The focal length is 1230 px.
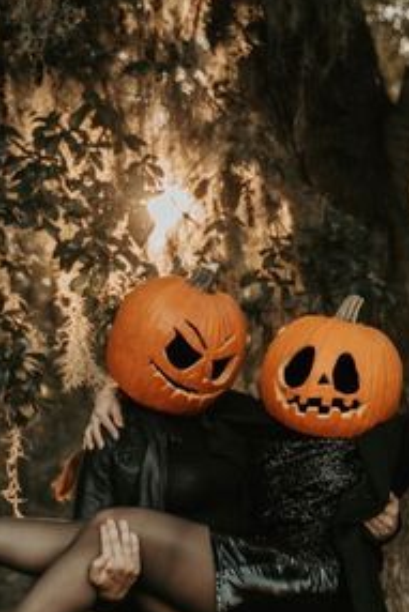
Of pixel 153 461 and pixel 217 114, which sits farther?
pixel 217 114

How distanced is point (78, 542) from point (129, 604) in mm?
259

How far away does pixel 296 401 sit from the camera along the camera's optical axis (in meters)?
3.86

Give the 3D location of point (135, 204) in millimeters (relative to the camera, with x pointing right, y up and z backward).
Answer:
(-273, 402, -5026)

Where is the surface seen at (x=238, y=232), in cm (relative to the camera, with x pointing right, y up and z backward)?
(16, 33, -561)

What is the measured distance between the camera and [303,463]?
3.78 m

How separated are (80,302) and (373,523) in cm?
180

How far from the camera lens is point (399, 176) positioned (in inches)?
290

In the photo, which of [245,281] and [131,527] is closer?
[131,527]

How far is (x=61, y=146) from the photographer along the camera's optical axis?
500 centimetres

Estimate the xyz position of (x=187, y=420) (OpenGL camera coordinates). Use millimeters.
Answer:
(-56, -373, -3991)

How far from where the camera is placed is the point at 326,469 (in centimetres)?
375

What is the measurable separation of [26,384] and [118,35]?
170cm

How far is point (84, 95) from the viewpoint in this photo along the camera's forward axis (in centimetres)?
509

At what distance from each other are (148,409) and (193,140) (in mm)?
1871

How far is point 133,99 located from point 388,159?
2353mm

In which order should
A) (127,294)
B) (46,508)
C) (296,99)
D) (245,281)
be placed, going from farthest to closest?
(46,508) → (296,99) → (245,281) → (127,294)

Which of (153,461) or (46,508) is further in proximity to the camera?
(46,508)

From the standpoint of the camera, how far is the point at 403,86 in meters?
7.34

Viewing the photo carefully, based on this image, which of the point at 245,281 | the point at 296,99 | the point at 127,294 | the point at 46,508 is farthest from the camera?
the point at 46,508

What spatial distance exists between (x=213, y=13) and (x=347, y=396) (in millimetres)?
2699

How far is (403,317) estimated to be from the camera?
7.06 meters

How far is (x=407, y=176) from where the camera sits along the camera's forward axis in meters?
7.46
